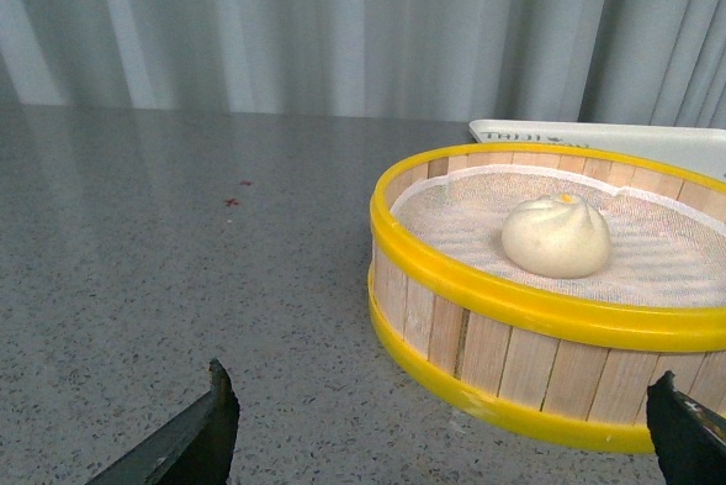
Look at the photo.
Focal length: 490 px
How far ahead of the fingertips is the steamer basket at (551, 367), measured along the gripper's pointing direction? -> about 70 mm
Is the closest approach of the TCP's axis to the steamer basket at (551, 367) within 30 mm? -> no
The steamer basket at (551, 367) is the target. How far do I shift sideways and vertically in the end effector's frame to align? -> right: 51 mm; down: 46 mm
